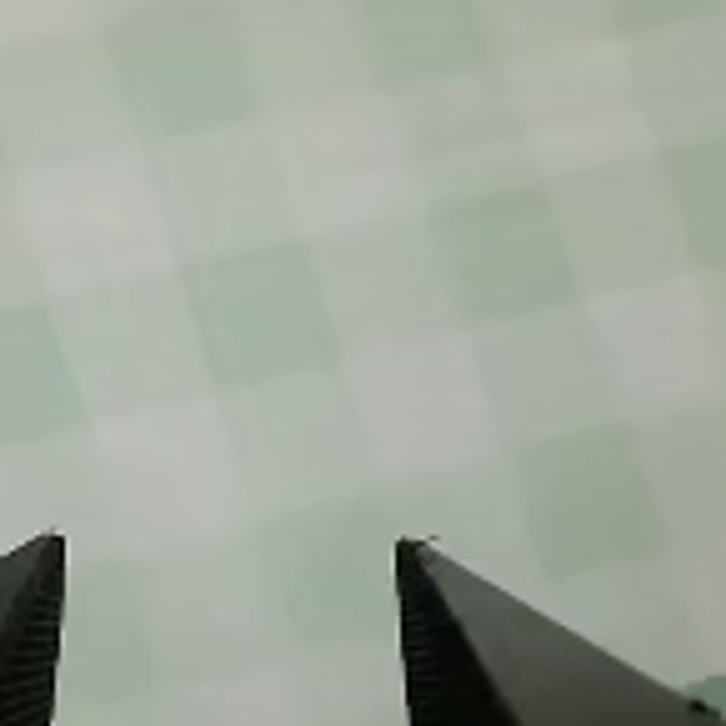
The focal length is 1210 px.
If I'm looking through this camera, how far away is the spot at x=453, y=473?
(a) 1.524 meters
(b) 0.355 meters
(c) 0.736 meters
b
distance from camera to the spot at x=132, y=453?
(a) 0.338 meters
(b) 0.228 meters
a
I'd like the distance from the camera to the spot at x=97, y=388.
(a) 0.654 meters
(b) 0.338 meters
b
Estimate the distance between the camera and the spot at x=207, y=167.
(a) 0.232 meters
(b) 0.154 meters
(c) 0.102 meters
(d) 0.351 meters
d
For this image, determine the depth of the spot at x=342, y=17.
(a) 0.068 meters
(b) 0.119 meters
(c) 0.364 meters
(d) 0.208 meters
c
